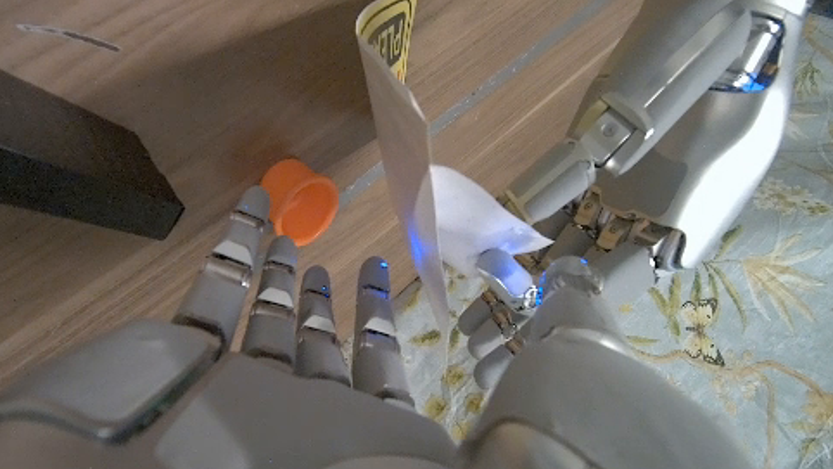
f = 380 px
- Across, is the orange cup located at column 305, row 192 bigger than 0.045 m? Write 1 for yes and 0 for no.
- 1
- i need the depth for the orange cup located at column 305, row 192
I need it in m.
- 0.291 m
